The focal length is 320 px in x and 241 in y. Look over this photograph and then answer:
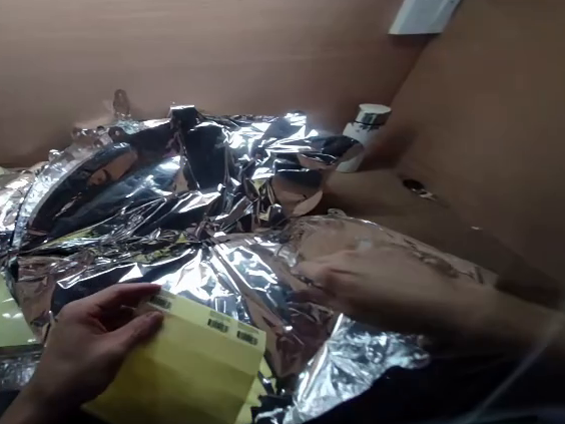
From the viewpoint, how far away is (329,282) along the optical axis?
0.336 metres

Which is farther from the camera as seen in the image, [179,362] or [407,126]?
[407,126]

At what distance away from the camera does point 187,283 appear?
45.2 cm

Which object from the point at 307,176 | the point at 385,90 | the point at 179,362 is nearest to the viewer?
the point at 179,362

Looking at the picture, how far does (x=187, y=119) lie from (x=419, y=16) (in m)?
0.472

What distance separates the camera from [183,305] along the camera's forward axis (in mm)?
320

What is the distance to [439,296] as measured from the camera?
1.017ft

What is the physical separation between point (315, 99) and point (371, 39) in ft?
0.512

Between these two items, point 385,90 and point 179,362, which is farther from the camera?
point 385,90

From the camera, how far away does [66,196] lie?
1.161 feet

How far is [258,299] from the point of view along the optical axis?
18.23 inches

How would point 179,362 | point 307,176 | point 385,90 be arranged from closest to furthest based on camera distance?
point 179,362 → point 307,176 → point 385,90

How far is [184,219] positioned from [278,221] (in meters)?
0.177

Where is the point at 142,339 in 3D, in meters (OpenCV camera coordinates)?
(-0.126, 0.157, 0.277)

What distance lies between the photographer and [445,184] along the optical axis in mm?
728

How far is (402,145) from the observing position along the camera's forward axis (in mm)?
808

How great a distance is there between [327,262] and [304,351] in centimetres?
17.0

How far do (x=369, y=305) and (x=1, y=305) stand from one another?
0.444 m

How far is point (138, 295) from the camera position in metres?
0.290

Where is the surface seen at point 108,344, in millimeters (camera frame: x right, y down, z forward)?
(-140, 147, 240)

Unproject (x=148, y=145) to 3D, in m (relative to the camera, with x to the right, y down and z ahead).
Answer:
(-0.207, -0.140, 0.458)

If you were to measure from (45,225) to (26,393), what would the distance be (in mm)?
228
